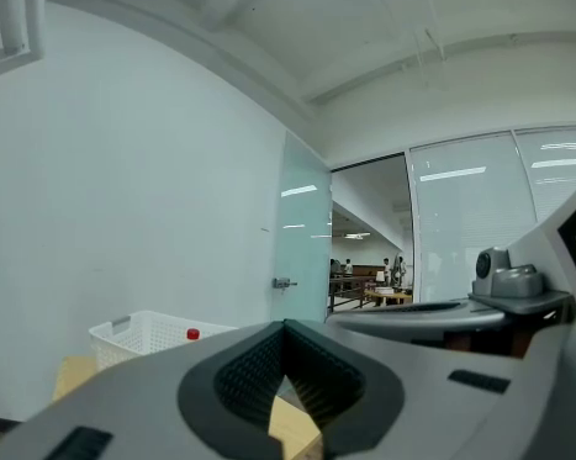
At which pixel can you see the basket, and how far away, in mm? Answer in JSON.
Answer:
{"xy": [143, 334], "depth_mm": 460}

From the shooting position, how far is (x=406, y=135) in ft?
5.70

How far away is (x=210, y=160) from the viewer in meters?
1.13

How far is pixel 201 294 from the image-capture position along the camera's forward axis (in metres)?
1.05

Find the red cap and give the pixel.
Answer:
(191, 337)

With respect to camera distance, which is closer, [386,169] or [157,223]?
[157,223]

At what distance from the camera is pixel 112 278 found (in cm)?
68.8

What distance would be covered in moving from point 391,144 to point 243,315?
223.1cm

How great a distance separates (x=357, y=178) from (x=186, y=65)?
9.951 ft

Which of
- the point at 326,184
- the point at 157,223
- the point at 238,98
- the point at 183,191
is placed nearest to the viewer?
the point at 157,223

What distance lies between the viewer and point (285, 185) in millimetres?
1603

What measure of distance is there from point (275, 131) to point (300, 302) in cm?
159.8

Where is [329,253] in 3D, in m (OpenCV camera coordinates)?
(0.476, 0.267, 2.083)

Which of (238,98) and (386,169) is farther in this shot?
(386,169)

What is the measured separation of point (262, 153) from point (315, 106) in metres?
1.64

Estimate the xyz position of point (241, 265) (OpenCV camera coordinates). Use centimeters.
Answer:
(-33.2, 25.5, 128.4)

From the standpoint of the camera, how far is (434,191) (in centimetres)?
148.5

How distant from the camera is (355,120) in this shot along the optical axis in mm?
2145

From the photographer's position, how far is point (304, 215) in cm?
177.1
